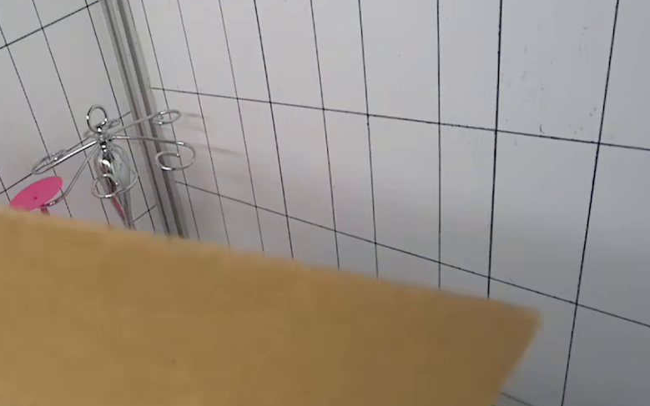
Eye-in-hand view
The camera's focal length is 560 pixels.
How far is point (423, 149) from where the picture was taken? 24.6 in.
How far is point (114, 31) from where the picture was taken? 31.5 in.
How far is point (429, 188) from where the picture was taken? 25.4 in.
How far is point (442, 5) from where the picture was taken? 21.5 in.
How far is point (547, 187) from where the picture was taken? 22.5 in.
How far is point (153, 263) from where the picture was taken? 3.6 in.
